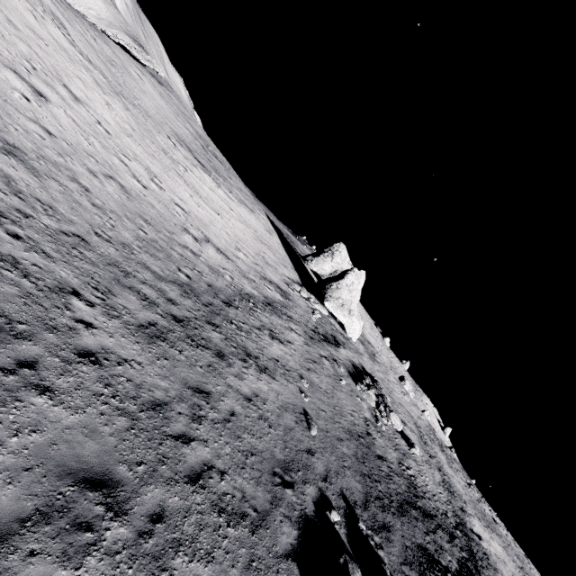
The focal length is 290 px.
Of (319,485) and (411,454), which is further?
(411,454)

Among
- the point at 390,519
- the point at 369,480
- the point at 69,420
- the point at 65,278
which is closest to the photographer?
the point at 69,420

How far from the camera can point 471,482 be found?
31.4 metres

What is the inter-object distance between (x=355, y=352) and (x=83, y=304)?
23.8 m

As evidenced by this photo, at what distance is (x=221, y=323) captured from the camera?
45.2 ft

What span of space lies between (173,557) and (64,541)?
2.04 metres

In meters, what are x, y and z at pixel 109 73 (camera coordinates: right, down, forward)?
(-13.58, -16.32, 21.89)

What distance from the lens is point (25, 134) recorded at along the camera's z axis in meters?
11.4

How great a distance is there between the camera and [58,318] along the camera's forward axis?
24.4 feet

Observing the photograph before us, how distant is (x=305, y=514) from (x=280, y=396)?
4718mm

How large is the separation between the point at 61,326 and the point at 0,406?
2.51 metres

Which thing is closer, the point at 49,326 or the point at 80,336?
the point at 49,326

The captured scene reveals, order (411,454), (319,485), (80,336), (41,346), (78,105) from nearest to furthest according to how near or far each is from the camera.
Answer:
(41,346), (80,336), (319,485), (78,105), (411,454)

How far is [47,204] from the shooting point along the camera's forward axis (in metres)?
10.0

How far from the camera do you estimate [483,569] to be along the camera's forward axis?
49.6 feet

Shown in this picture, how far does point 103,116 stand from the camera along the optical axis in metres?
17.8

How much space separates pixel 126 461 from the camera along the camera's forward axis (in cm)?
622

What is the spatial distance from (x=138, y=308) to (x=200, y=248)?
27.2 ft

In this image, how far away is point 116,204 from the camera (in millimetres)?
13562

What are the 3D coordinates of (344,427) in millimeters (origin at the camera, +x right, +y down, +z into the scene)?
(3001, 7419, 15367)

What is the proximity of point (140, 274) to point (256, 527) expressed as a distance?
9471 millimetres

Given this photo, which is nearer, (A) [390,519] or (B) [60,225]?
(B) [60,225]

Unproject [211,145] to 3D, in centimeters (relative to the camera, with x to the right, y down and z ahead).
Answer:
(-1055, -1956, 3950)
